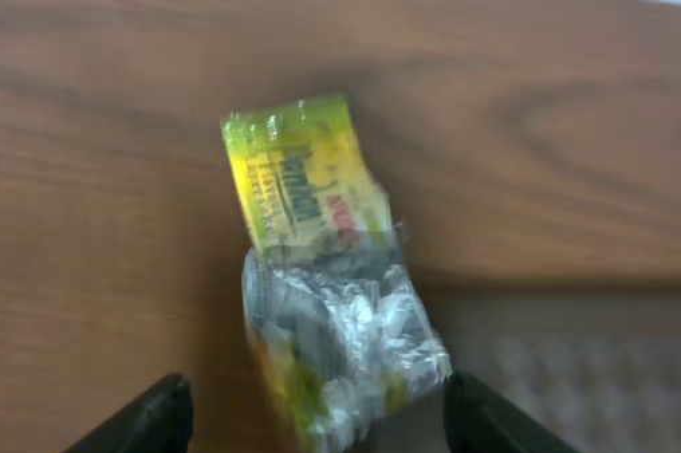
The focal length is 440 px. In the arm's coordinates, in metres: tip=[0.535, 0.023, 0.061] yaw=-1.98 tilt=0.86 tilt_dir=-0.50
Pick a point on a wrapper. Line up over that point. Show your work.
Wrapper: at (353, 359)
Where the gripper would land: (302, 404)
Offset right in the picture ≈ 0.016 m
Offset up in the picture ≈ 0.013 m
Picture right, in the arm's axes = (cos(yaw), sin(yaw)) = (cos(-1.98), sin(-1.98)) = (-0.398, -0.917)
Picture up, in the arm's axes = (-sin(yaw), cos(yaw)) = (0.917, -0.398)
Move = offset right × picture right + offset up × picture up = 0.016 × (-0.398, -0.917) + 0.013 × (0.917, -0.398) = (0.006, -0.020) m
Target = tip + move = (0.535, 0.023) + (0.006, -0.020) = (0.541, 0.003) m
Distance to move = √(0.006² + (-0.020)²) = 0.021 m
Lined up already (within 0.02 m)? 0.021 ≥ 0.02, so no
